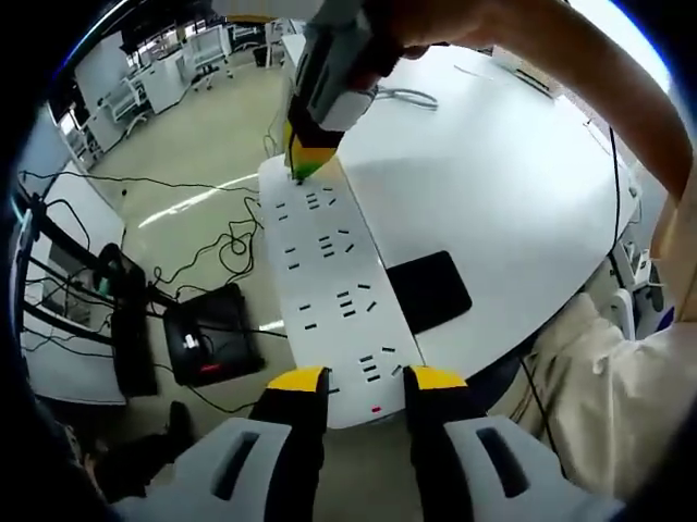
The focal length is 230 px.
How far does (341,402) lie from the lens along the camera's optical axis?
116 millimetres

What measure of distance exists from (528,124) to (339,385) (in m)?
0.576

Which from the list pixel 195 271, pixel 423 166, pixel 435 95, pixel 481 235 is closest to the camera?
pixel 481 235

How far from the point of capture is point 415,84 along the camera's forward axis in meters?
0.321

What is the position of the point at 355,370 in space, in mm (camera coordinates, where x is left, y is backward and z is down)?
(4, -124, 63)

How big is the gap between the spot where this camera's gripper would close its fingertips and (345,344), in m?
0.010

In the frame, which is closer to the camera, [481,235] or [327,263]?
[327,263]

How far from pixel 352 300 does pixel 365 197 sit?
9.5 cm

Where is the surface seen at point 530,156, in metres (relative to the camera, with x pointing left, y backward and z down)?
(-0.274, -0.267, -0.173)

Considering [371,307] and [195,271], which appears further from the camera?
[195,271]

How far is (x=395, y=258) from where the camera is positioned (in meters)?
0.170

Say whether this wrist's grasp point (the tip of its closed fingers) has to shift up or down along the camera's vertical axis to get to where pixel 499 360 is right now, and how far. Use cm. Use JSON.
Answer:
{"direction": "down", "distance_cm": 2.8}

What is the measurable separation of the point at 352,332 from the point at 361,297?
0.074 feet

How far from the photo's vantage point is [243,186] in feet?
3.646

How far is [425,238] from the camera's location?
0.180 metres

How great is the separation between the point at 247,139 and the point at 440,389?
5.706 feet

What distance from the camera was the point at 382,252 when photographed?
17.1 cm

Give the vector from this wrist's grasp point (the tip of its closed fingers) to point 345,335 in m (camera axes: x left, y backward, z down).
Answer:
(0.007, -0.008, -0.007)

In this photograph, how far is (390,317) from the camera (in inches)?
5.40

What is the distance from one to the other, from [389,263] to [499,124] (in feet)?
1.157

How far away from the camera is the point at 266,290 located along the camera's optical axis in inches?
35.23

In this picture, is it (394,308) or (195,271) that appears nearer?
(394,308)

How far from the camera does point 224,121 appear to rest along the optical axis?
4.648ft

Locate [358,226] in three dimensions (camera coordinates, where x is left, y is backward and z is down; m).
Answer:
(0.003, -0.162, -0.025)

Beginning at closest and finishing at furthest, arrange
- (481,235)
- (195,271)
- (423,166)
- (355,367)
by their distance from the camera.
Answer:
(355,367)
(481,235)
(423,166)
(195,271)

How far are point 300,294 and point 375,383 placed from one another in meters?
0.073

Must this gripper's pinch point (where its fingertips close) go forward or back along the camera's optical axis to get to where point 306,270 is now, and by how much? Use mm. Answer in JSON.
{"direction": "forward", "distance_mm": 24}
